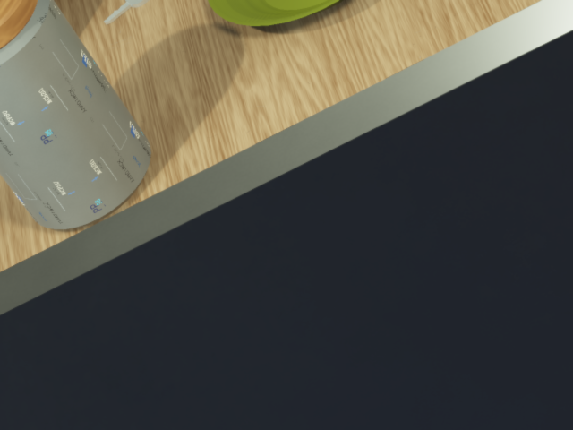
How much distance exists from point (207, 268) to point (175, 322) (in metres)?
0.02

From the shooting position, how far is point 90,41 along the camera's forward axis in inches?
56.84

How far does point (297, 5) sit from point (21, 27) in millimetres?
211

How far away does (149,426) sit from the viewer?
0.70 meters

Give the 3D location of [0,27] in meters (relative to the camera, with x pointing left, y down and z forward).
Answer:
(0.160, -0.105, 1.209)

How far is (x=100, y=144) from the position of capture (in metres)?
1.27

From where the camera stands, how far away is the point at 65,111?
4.096ft

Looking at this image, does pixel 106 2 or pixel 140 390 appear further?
pixel 106 2

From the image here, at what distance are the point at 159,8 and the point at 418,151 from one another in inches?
31.44

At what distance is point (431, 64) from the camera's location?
0.66m

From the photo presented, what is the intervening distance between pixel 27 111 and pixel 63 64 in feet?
0.11

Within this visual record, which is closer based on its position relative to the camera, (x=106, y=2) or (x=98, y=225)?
(x=98, y=225)

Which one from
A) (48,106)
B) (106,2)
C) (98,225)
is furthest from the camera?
(106,2)

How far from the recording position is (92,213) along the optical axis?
1289 millimetres

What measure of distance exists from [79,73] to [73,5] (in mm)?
242

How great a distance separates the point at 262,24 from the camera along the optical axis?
133.0 centimetres

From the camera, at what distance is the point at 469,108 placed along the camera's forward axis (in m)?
0.65

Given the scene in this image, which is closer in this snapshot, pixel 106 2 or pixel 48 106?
pixel 48 106

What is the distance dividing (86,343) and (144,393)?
0.03 meters

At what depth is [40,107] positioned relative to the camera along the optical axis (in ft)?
4.07

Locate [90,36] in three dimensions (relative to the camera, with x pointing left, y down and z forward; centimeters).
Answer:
(13.1, -12.0, 144.8)

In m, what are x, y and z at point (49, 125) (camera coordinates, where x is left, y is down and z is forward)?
(0.136, -0.051, 1.247)

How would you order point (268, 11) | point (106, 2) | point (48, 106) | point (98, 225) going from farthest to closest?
point (106, 2) > point (268, 11) > point (48, 106) > point (98, 225)
